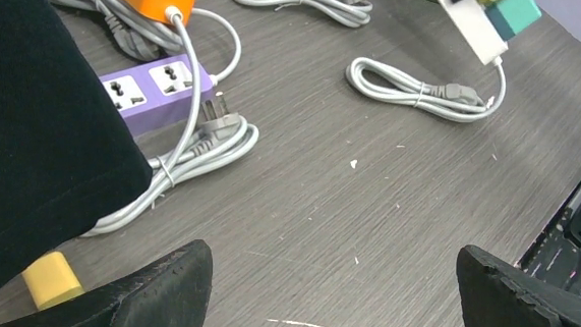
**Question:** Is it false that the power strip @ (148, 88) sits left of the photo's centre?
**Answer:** no

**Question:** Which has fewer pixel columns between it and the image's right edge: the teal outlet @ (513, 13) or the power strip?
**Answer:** the teal outlet

